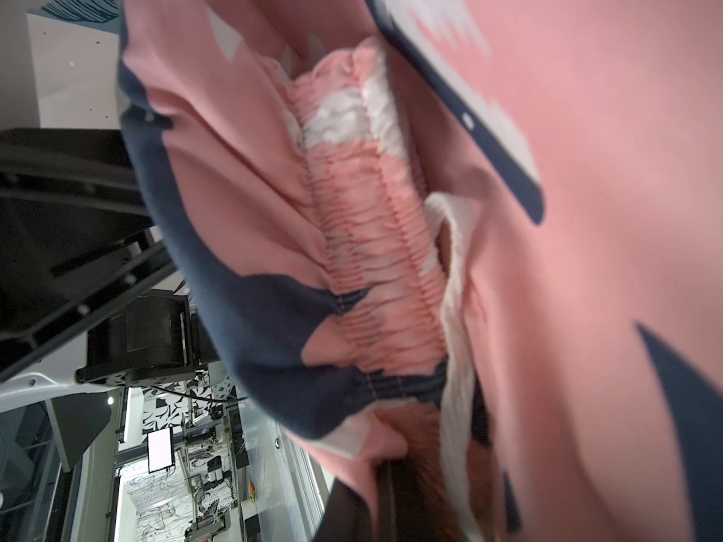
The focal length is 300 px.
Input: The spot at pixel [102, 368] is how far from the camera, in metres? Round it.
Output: 0.30 m
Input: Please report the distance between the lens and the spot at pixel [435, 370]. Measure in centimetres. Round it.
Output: 8 cm
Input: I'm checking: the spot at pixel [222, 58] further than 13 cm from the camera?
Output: nope
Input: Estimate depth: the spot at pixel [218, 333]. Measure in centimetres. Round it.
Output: 7 cm
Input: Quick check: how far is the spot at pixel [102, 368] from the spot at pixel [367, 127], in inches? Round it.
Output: 14 in
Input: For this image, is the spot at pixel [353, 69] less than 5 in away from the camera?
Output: yep
